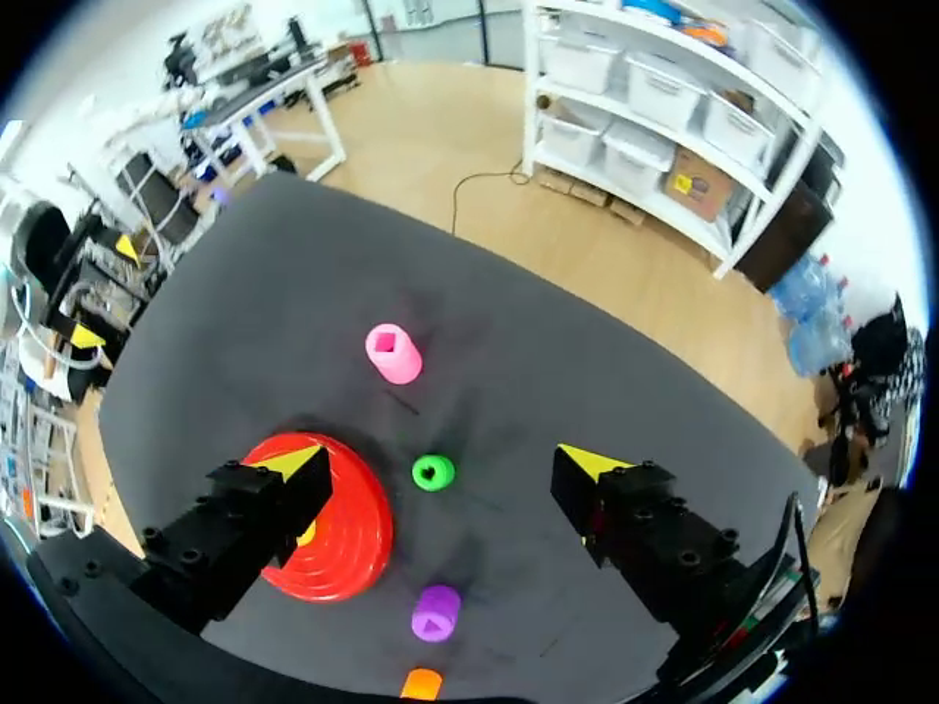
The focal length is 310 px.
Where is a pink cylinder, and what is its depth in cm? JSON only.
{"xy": [392, 355], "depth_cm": 24.1}
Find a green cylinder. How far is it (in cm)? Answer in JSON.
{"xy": [432, 474], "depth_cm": 21.3}
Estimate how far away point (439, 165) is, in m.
1.50
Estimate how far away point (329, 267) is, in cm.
35.1
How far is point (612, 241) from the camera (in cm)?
117.4
